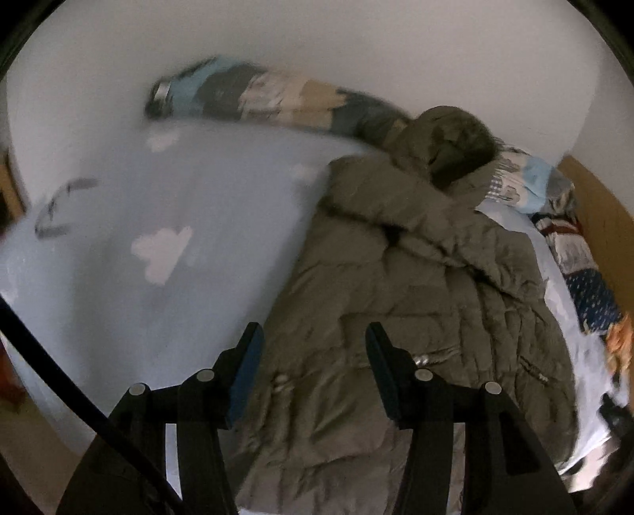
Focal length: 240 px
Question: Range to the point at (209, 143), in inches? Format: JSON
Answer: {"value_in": 20.1}

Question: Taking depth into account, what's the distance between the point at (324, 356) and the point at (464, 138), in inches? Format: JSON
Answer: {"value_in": 26.0}

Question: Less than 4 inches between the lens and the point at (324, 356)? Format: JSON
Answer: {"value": false}

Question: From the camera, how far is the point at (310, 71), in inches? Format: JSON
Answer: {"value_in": 34.9}

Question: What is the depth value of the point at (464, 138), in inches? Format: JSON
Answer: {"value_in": 20.2}

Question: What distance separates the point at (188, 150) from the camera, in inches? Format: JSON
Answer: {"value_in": 18.6}

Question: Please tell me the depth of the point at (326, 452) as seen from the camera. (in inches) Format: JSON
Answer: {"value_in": 5.7}

